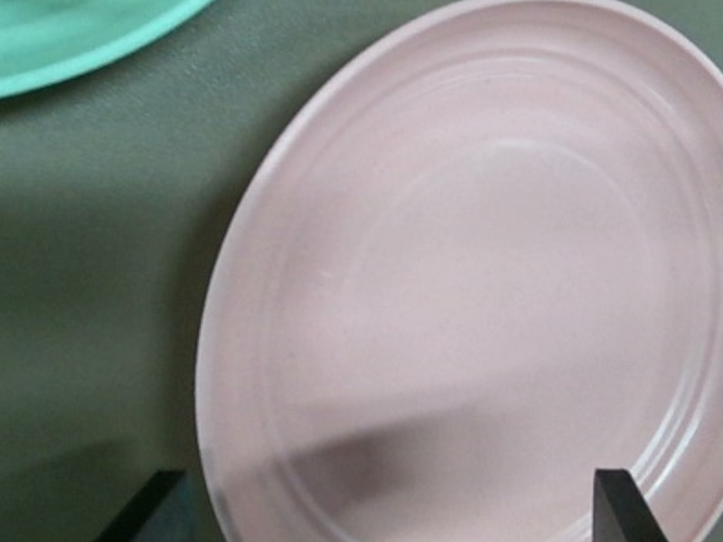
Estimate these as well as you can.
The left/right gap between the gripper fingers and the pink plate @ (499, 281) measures 3 cm to the right.
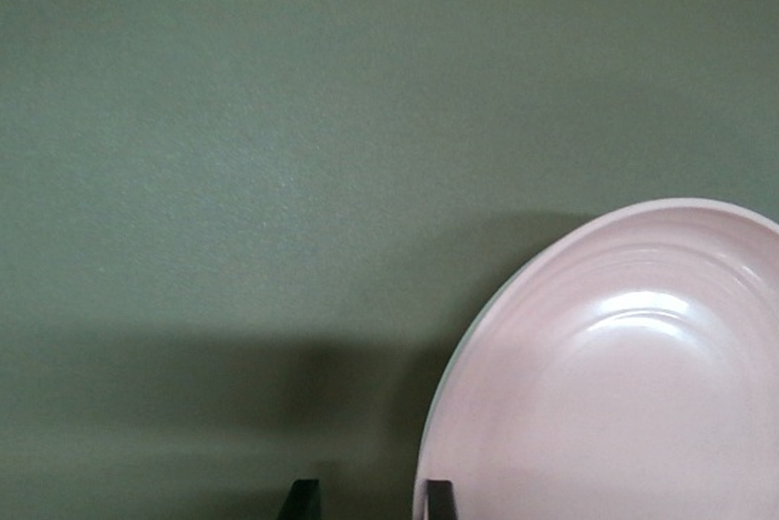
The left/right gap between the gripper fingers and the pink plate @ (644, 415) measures 10 cm to the right.
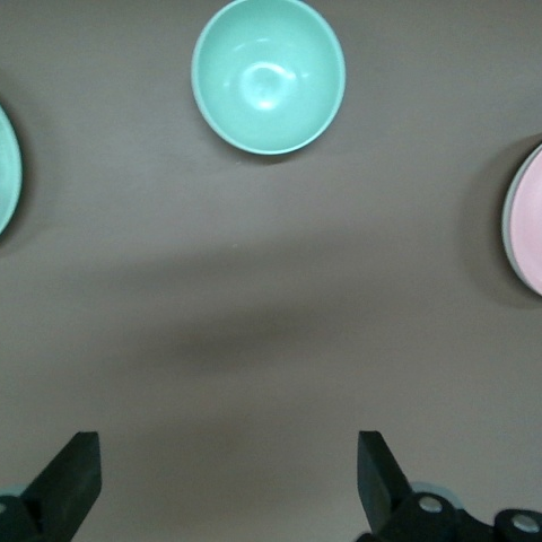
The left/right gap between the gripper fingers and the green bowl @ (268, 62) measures 2 cm to the right.
